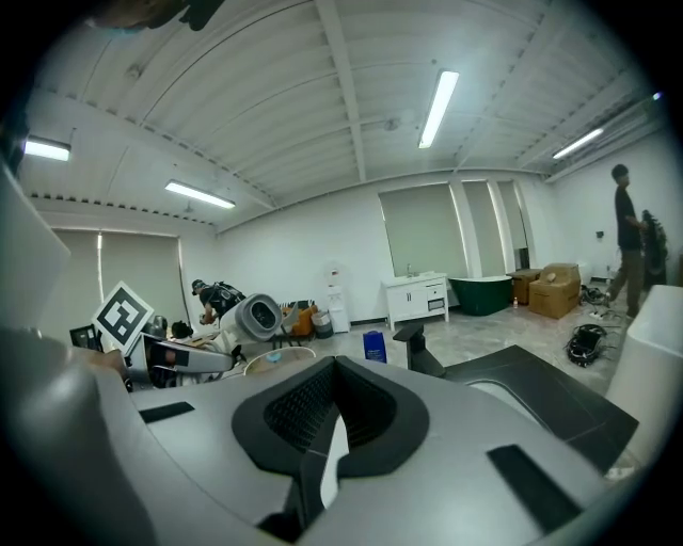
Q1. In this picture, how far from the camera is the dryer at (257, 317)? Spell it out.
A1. twenty-three centimetres

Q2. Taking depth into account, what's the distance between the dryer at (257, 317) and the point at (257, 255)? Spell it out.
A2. three hundred forty-seven centimetres

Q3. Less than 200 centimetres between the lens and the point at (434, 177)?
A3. no

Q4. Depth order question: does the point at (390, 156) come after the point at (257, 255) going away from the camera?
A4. no

